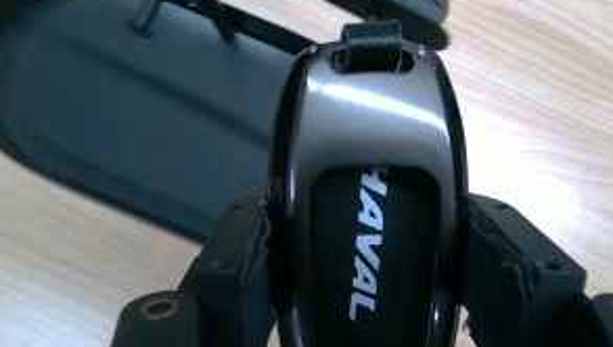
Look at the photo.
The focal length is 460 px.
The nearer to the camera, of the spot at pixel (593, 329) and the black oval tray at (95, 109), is the spot at pixel (593, 329).
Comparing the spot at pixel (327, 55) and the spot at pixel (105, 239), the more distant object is the spot at pixel (105, 239).
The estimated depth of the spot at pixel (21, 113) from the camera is 33.8 centimeters.
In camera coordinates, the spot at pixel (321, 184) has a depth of 9.0 centimeters.
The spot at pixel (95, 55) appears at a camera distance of 34.0 centimeters.
